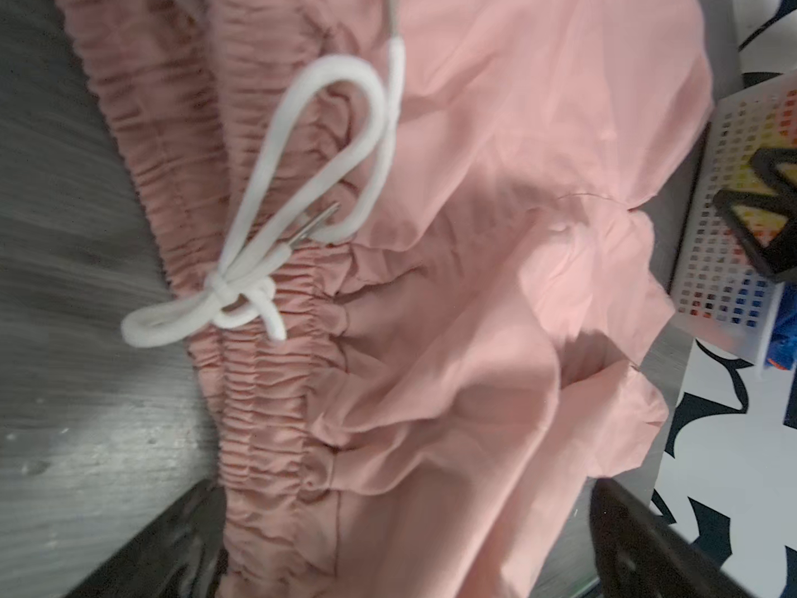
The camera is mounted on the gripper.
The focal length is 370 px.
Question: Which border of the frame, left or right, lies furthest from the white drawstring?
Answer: right

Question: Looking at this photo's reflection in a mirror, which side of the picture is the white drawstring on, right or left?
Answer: right

